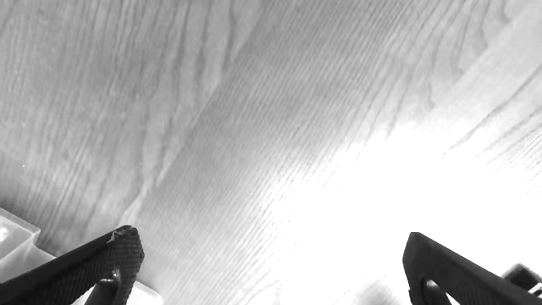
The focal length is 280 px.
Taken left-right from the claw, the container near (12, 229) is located 295 mm left.
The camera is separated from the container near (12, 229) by 314 mm.
